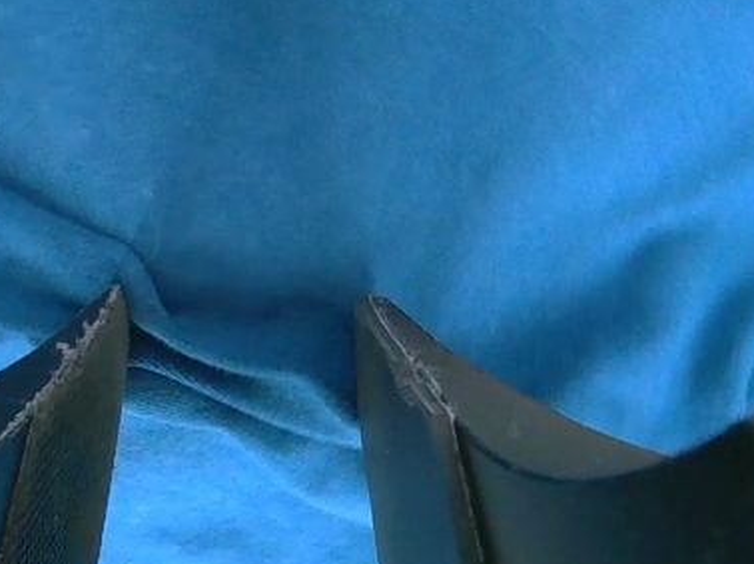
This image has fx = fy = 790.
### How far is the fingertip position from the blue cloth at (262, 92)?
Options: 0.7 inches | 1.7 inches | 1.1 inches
1.7 inches

